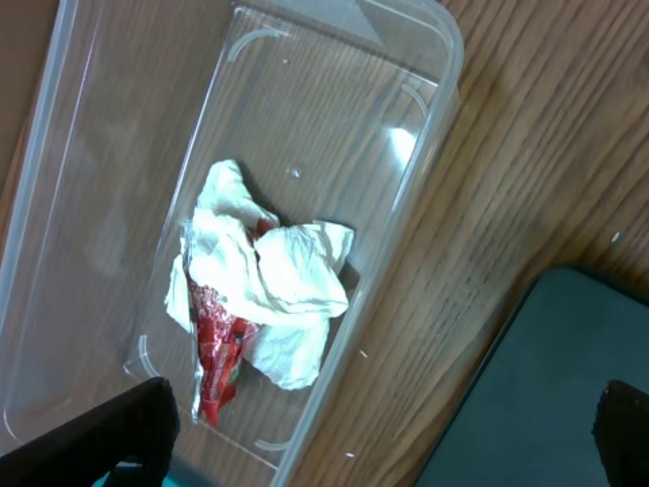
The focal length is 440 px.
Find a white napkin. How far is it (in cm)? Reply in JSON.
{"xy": [281, 290], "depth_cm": 26.0}
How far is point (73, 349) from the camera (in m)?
0.30
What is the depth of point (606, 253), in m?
0.24
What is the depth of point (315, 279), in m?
0.26
